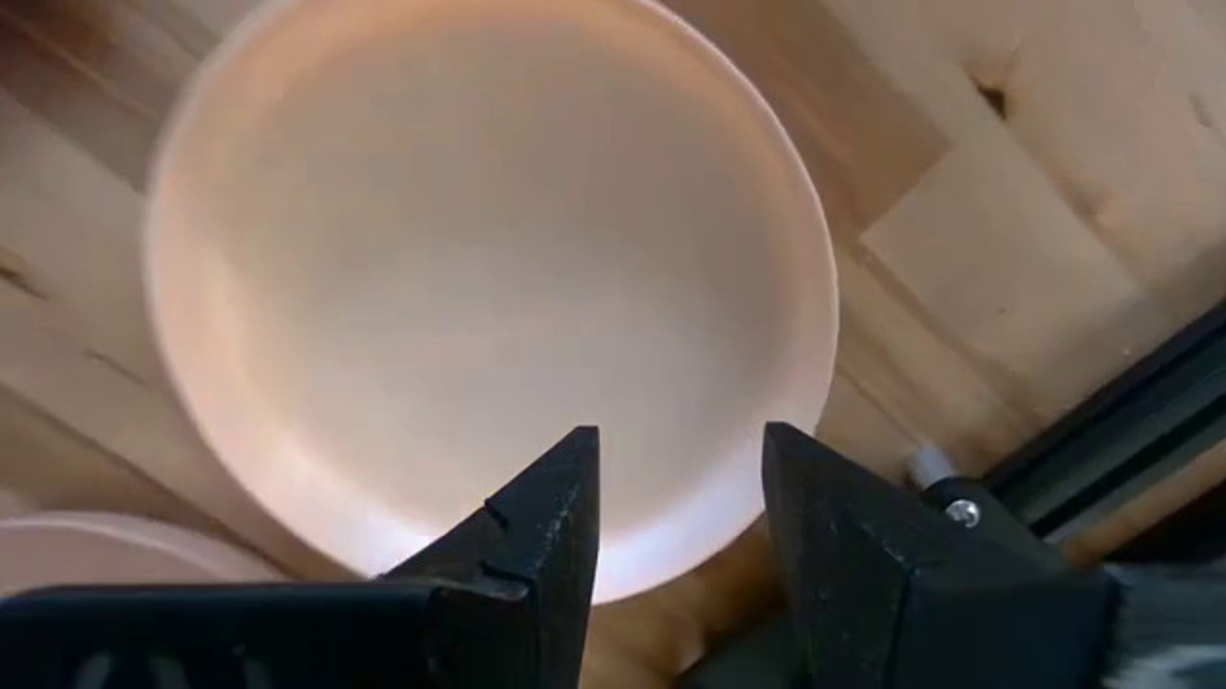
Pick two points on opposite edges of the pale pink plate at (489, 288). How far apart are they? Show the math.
Actual span ≈ 20.9 cm
Edges: (148, 302), (838, 302)
Span in the image = 838 - 148 = 690 px
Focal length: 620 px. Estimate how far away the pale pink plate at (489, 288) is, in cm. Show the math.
Depth = focal length × actual span / span in the image = 620 × 20.9 / 690 = 18.8 cm
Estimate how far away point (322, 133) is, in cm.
17.1
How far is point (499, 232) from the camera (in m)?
0.180
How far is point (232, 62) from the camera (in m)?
0.165
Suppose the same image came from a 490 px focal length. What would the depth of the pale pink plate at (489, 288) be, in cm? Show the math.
Depth = focal length × actual span / span in the image = 490 × 20.9 / 690 = 14.8 cm
